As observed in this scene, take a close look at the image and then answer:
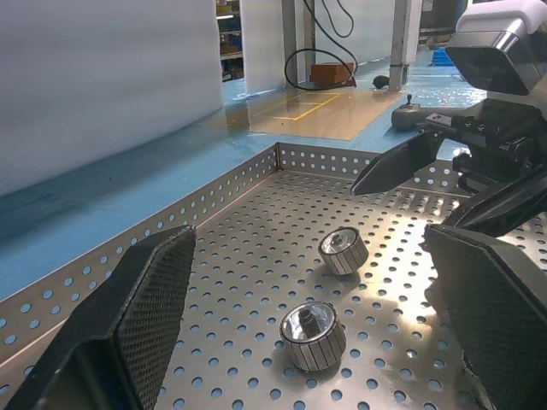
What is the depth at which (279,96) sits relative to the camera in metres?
0.98

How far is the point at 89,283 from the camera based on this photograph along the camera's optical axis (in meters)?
0.26

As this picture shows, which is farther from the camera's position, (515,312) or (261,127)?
(261,127)

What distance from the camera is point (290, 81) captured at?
1022mm

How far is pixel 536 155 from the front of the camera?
184mm

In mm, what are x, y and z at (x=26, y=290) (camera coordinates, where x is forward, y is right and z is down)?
(224, -169, 58)

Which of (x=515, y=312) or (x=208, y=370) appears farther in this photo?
(x=208, y=370)

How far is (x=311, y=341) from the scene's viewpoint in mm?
181

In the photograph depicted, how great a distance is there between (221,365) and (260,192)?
0.784 feet

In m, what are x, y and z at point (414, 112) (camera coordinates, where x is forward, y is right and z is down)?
(0.570, 0.246, -0.163)

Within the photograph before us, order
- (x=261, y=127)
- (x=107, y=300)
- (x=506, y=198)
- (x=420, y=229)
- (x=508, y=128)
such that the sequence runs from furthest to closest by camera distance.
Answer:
(x=261, y=127) > (x=420, y=229) > (x=508, y=128) > (x=506, y=198) > (x=107, y=300)

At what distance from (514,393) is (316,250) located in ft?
0.75

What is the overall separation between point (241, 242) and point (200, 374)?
0.14 m

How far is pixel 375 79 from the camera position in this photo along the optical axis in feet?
3.06

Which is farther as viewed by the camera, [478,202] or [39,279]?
[39,279]

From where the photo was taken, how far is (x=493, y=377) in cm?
7.2

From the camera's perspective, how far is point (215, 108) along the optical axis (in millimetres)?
836

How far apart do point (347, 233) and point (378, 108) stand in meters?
0.57

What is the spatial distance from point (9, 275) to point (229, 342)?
225 millimetres

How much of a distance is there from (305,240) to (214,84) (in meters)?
0.62

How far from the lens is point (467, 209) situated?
0.548 ft

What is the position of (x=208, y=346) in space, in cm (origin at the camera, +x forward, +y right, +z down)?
(21.4, -4.2, 9.1)

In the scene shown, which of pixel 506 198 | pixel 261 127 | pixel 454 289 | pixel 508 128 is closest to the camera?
pixel 454 289
